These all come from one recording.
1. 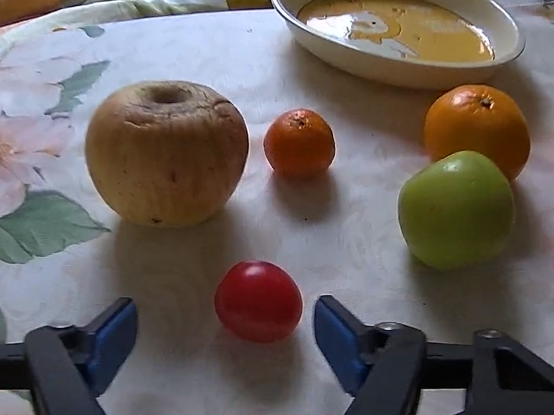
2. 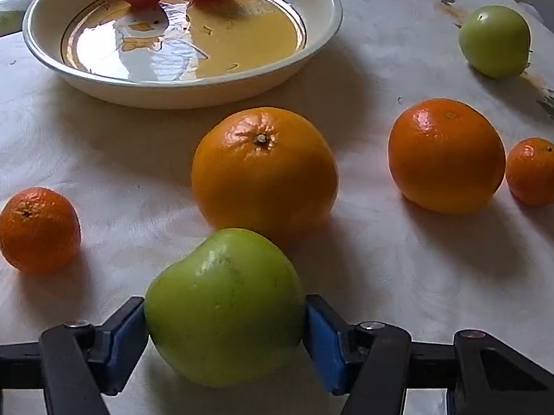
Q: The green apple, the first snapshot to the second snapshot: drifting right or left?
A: left
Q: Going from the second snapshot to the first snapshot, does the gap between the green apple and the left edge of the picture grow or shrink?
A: grow
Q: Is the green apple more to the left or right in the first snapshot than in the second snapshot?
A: right
